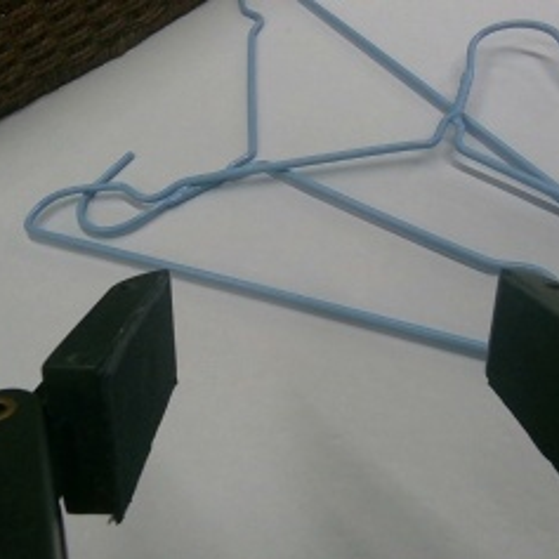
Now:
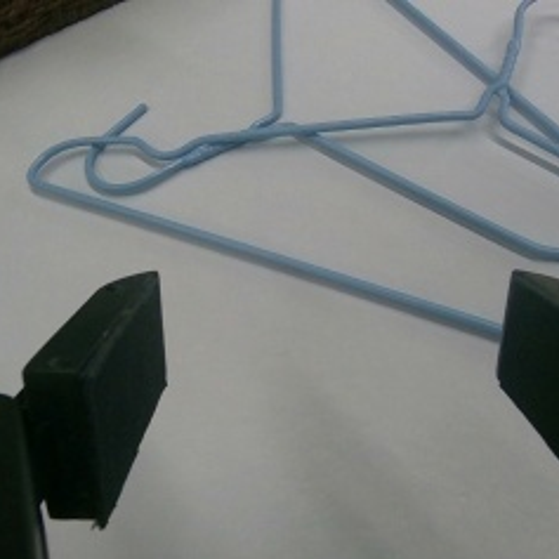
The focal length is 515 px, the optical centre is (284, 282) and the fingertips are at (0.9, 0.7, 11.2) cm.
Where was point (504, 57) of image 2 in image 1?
[459, 88]
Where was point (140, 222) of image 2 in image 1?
[128, 261]
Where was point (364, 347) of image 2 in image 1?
[342, 367]
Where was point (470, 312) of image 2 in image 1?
[439, 328]
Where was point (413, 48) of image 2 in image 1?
[376, 85]
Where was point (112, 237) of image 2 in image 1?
[102, 276]
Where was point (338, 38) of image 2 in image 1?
[307, 81]
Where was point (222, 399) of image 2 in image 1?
[215, 420]
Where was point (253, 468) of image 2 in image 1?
[251, 481]
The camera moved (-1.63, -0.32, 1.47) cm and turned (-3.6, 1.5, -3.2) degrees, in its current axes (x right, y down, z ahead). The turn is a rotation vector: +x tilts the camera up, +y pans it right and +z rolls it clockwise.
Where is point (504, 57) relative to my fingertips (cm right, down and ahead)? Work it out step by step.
In image 1: (459, 88)
Lens distortion: small
Without the rotation = (459, 88) rotated by (3.6, -1.5, 3.2) degrees = (460, 62)
Parallax in x = 460 − 504 = -44 px
Pixels from centre = 460 − 284 = 176 px
Depth = (focal length × move right − pixels from centre × move ahead) ÷ parallax = (515 × (-1.63) − 176 × 1.47) ÷ (-44) = (-839.45 − 258.72) ÷ (-44) = -1098.17 ÷ (-44) = 25.0 cm
Right of the camera = (x − centre x) × depth ÷ focal length = (504 − 284) × 25.0 ÷ 515 = 10.7 cm
Down from the camera = (y − centre y) × depth ÷ focal length = (57 − 282) × 25.0 ÷ 515 = -10.9 cm
Offset = (right, down, depth) − fingertips = (10.7, -10.9, 25.0) − (0.9, 0.7, 11.2) = (9.8, -11.6, 13.8) cm
Between the fingers? no
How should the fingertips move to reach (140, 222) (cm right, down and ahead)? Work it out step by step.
In image 1: (128, 261)
Lens distortion: small
Without the rotation = (128, 261) rotated by (3.6, -1.5, 3.2) degrees = (115, 219)
Parallax in x = 115 − 140 = -25 px
Pixels from centre = 115 − 284 = -169 px
Depth = (focal length × move right − pixels from centre × move ahead) ÷ parallax = (515 × (-1.63) − (-169) × 1.47) ÷ (-25) = (-839.45 − (-248.43)) ÷ (-25) = -591.02 ÷ (-25) = 23.6 cm
Right of the camera = (x − centre x) × depth ÷ focal length = (140 − 284) × 23.6 ÷ 515 = -6.6 cm
Down from the camera = (y − centre y) × depth ÷ focal length = (222 − 282) × 23.6 ÷ 515 = -2.7 cm
Offset = (right, down, depth) − fingertips = (-6.6, -2.7, 23.6) − (0.9, 0.7, 11.2) = (-7.5, -3.4, 12.4) cm
Between the fingers? no
